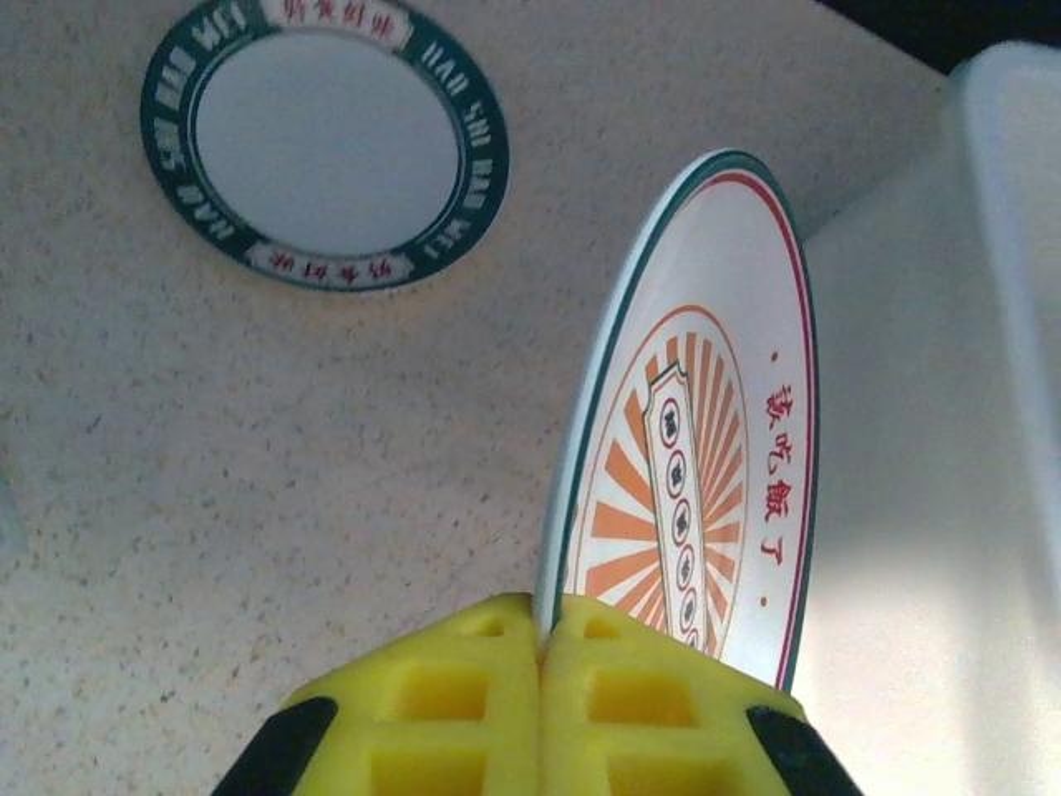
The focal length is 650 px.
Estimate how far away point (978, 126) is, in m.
0.224
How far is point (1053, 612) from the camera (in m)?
0.192
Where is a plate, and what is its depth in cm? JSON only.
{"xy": [325, 136], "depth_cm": 33.5}
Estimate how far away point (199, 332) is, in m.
0.299
